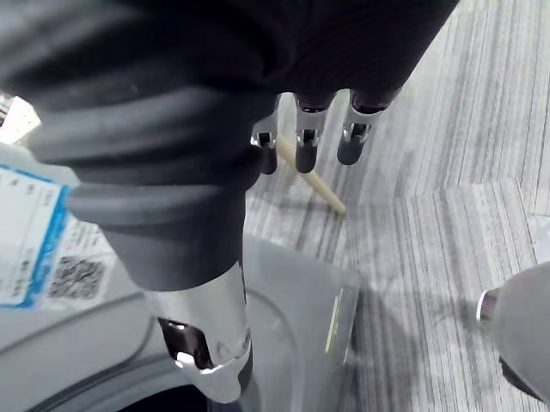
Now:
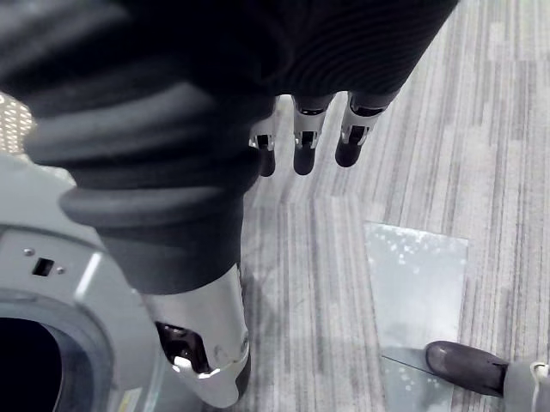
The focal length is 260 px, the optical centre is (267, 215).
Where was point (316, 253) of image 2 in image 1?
[457, 258]
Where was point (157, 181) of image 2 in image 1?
on the gripper
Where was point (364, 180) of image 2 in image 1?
[520, 159]
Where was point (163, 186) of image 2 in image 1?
on the gripper
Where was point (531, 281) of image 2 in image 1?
out of view
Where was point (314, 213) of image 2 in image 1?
[446, 207]
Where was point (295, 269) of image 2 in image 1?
[427, 279]
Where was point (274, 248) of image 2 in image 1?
[395, 252]
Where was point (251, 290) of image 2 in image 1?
[369, 302]
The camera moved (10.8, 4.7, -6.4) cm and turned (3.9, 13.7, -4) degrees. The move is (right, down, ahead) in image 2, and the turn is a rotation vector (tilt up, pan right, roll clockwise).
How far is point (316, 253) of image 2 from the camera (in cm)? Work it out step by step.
Same point in image 1: (457, 258)
Lens distortion: small
With the camera's turn undone = (457, 258) rotated by (-3.9, -13.7, 4) degrees = (373, 280)
Parallax in x = 373 − 316 = 57 px
Pixels from centre = 373 − 267 = 106 px
Depth = (focal length × move right − pixels from centre × move ahead) ÷ parallax = (260 × 10.8 − 106 × (-6.4)) ÷ 57 = (2808 − (-678.4)) ÷ 57 = 3486.4 ÷ 57 = 61.2 cm
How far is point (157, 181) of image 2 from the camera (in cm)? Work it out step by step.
Same point in image 1: it moves with the camera, so can't triangulate
Depth by eye ≈ 5.0 cm
